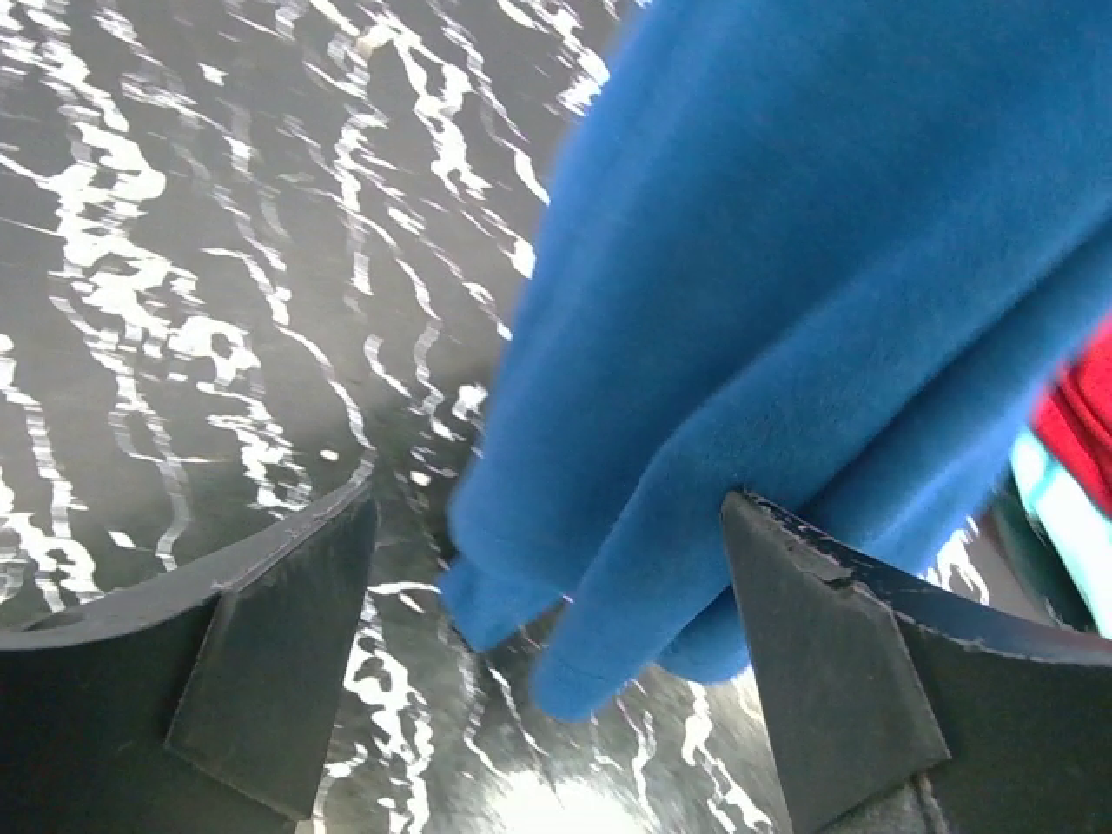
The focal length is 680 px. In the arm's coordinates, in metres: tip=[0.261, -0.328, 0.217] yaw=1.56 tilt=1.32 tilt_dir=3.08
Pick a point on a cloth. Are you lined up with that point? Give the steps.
Cloth: at (824, 244)
Spot straight below the gripper: (476, 638)
Error right in the picture ≈ 0.043 m
Error up in the picture ≈ 0.038 m
Picture right, in the arm's axes = (cos(yaw), sin(yaw)) = (cos(1.56), sin(1.56)) = (0.011, 1.000)
Picture up, in the arm's axes = (-sin(yaw), cos(yaw)) = (-1.000, 0.011)
Move = error right × picture right + error up × picture up = 0.043 × (0.011, 1.000) + 0.038 × (-1.000, 0.011) = (-0.038, 0.043) m
Target = tip + move = (0.261, -0.328) + (-0.038, 0.043) = (0.223, -0.285) m
Length of the move = √((-0.038)² + 0.043²) = 0.057 m
Lined up (within 0.02 m)? 0.057 ≥ 0.02, so no
